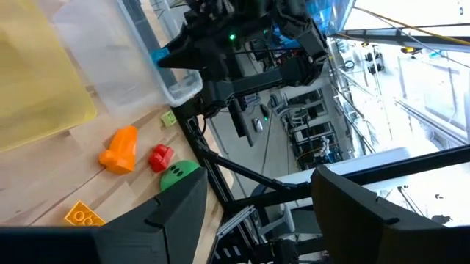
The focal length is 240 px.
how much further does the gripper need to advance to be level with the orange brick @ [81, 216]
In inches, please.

7.2 in

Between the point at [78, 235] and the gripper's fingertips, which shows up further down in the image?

the point at [78, 235]

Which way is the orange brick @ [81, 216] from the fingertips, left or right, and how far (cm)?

23.6 cm to the left

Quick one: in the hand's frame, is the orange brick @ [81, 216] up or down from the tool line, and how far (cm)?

17.3 cm down

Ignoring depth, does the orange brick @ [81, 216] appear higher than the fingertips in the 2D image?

no

